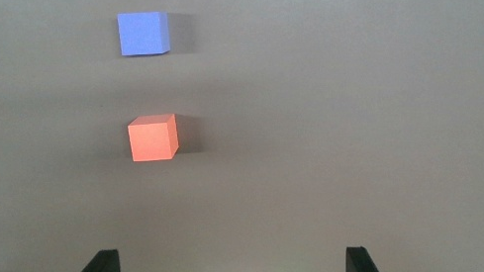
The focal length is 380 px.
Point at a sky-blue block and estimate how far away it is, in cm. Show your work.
Position in the image: (143, 30)
Endpoints: (120, 35), (168, 31)
Size in the image = sqrt((168 - 120)^2 + (35 - 31)^2) = 48 px
Actual size ≈ 6.9 cm
Depth = focal length * actual size / size in the image = 380 * 6.9 / 48 = 54.6 cm
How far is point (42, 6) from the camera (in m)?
0.600
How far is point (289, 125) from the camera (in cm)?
65.4
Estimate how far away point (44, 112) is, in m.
0.644
